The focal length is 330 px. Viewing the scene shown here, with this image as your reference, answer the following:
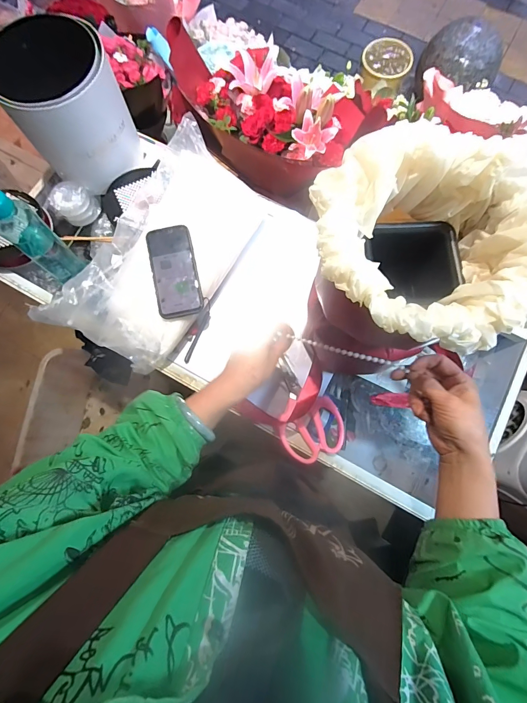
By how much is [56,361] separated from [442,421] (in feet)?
3.793

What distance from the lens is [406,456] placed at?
2.345 feet

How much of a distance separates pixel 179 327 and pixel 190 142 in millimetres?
317

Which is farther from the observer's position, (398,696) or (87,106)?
(87,106)

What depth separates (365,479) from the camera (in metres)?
0.552

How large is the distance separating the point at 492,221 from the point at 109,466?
0.455 metres

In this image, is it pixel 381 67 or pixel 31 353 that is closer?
pixel 31 353

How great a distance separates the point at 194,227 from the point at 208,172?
0.335 ft

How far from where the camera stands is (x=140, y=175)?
0.646 meters

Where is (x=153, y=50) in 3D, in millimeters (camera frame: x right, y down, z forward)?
(-364, -993, 1085)

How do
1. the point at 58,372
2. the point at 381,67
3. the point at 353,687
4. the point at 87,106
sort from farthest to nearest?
the point at 381,67
the point at 58,372
the point at 87,106
the point at 353,687

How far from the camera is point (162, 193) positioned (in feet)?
2.042

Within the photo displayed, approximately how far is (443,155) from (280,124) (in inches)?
25.76

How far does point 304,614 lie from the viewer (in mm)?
217

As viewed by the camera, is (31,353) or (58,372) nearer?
(58,372)

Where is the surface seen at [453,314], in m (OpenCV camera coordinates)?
(0.161, -0.031, 0.279)

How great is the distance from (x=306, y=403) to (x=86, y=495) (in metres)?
0.322

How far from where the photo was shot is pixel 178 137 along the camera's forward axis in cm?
57.8

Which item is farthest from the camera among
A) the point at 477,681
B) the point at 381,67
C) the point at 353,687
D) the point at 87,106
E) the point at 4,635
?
the point at 381,67

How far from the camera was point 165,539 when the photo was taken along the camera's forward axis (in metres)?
0.237

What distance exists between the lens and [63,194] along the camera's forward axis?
60.9 cm

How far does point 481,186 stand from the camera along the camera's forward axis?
330mm

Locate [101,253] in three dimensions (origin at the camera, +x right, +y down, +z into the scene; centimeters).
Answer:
(-26.0, -15.6, 52.7)
